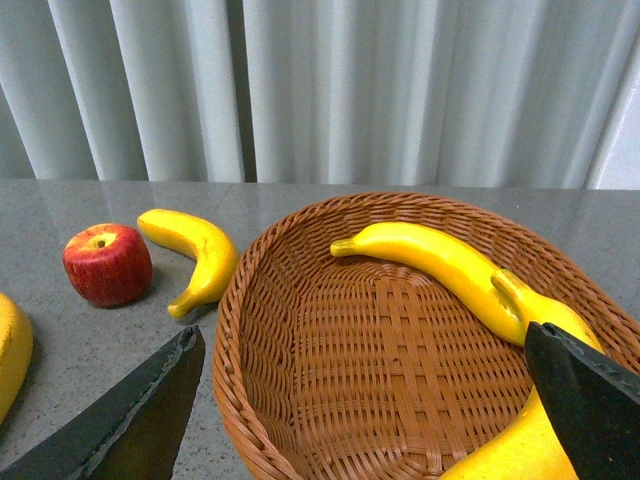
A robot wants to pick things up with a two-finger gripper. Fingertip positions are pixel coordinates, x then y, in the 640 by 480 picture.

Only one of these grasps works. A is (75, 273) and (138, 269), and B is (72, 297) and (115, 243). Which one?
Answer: B

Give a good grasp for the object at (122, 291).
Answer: [[54, 281], [161, 253]]

